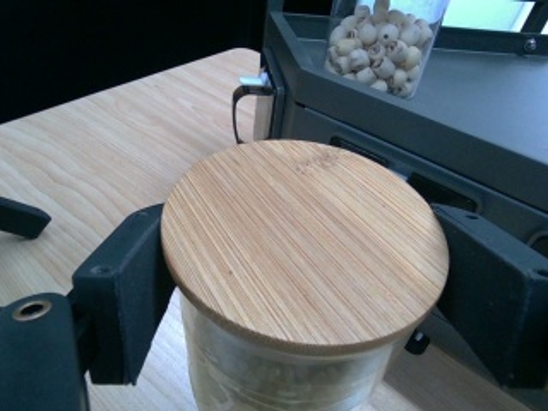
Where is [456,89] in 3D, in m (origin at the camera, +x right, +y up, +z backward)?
(0.129, 0.082, -0.264)

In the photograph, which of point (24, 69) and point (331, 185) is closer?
point (331, 185)

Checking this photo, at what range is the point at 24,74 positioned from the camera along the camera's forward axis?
1000mm

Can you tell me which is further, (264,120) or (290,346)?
(264,120)

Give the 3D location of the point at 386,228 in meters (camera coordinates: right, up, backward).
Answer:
(0.026, -0.005, -0.085)

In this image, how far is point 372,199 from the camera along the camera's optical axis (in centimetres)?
9.3

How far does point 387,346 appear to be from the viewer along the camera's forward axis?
69 mm

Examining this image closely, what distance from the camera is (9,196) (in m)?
0.313

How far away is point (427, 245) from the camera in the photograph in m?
0.083

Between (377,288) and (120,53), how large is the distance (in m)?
1.318

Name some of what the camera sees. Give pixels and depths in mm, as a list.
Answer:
- lid [303, 245]: 79 mm

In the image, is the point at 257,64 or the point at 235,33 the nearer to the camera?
the point at 257,64

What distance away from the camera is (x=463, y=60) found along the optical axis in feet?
1.045

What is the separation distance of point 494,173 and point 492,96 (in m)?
0.124

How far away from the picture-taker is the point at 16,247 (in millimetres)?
275

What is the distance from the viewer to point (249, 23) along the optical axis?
1461 millimetres

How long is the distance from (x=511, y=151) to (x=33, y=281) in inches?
11.68
